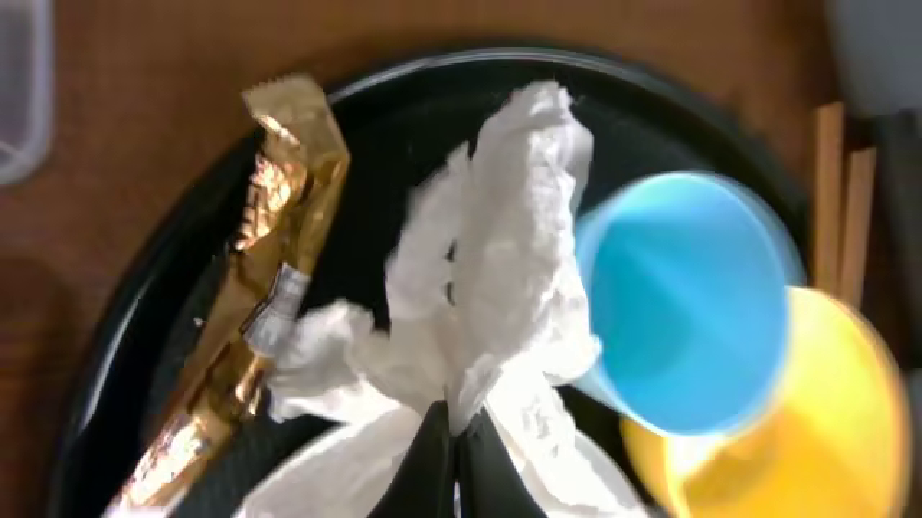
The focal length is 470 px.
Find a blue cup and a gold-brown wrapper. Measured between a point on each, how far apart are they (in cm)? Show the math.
Blue cup: pixel (689, 265), depth ≈ 16.9 cm
Gold-brown wrapper: pixel (303, 160), depth ≈ 15.5 cm
Offset in the image plane ≈ 14.0 cm
Depth offset = 16.9 − 15.5 = 1.4 cm
Distance = √(offset in the image plane² + depth offset²) = √(14.0² + 1.4²) = 14.1 cm
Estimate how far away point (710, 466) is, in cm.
22.7
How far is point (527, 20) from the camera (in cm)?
23.1
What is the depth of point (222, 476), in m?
0.172
